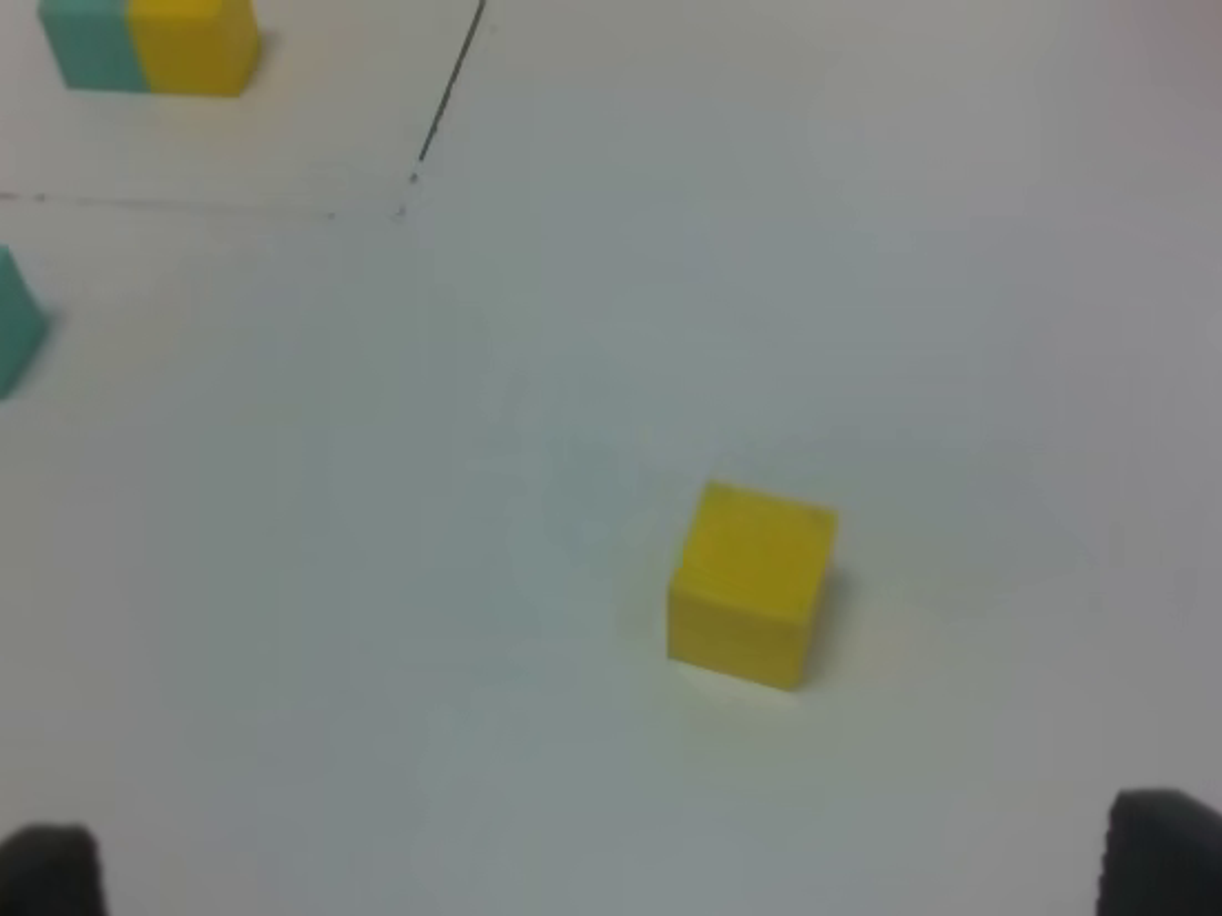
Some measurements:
Of the template at x=154, y=41 and the yellow cube at x=752, y=582, which sits deeper in the scene?
the template

